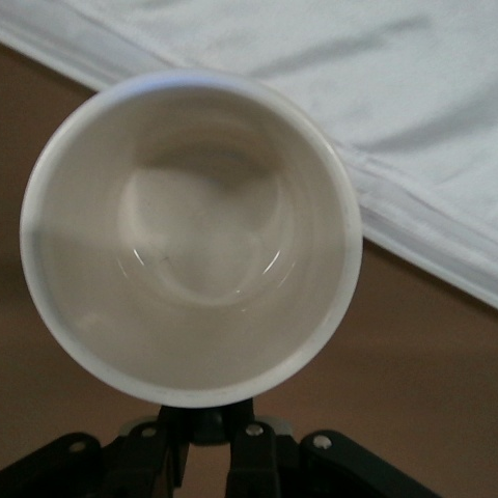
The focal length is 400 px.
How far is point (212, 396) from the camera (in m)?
0.117
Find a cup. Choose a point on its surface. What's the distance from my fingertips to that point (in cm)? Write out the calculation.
Where the fingertips would meet: at (211, 396), depth ~ 16.4 cm
Cup: at (192, 230), depth ~ 19.1 cm
Forward = object depth - fingertip depth = 19.1 - 16.4 = 2.7 cm
Right of the fingertips ~ -1.1 cm
Down from the fingertips ~ -6.9 cm
Straight-line distance = sqrt(forward**2 + right**2 + down**2) = sqrt(2.7**2 + (-1.1)**2 + (-6.9)**2) = 7.5 cm
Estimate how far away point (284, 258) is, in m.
0.183
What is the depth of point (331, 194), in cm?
12.2
